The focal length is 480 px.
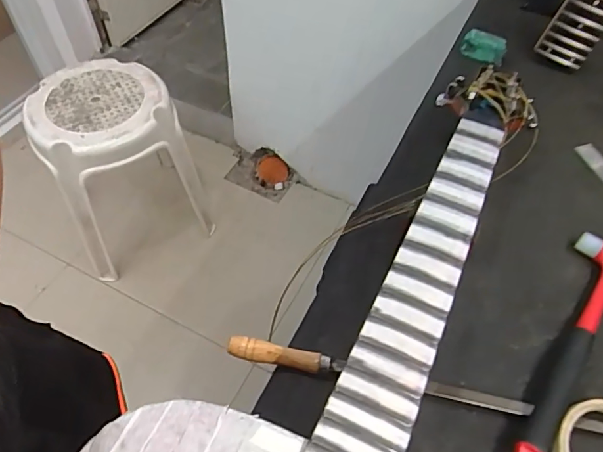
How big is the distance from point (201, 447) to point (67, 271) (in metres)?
1.219

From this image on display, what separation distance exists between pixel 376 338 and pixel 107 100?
1.014m

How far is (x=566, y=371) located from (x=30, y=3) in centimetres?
183.9

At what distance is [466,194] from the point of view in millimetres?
425

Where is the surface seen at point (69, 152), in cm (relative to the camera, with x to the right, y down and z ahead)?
(-50.4, -15.9, 105.2)

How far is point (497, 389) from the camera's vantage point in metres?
0.435

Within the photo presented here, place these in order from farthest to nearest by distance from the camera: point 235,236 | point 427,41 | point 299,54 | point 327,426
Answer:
point 235,236, point 299,54, point 427,41, point 327,426

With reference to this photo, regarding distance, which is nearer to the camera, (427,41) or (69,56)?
(427,41)

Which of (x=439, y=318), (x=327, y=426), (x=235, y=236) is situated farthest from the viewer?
(x=235, y=236)

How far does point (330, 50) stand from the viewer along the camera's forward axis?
117.6 cm

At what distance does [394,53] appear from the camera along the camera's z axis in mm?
1082

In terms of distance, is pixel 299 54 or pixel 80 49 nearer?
pixel 299 54

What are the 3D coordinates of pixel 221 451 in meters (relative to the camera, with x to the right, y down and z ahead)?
(-0.049, 0.138, 0.296)

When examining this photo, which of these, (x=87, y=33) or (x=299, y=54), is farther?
(x=87, y=33)

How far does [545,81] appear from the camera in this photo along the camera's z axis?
683 mm

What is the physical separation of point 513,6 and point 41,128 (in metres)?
0.961

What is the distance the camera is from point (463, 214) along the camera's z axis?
41.1 cm

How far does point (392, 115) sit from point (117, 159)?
0.692 m

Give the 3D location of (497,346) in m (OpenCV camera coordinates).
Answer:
(0.188, 0.116, 0.466)

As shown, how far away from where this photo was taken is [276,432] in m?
0.305

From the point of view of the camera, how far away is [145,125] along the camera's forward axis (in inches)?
42.57

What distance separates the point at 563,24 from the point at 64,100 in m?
1.027

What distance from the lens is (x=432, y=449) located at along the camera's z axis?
0.409 metres
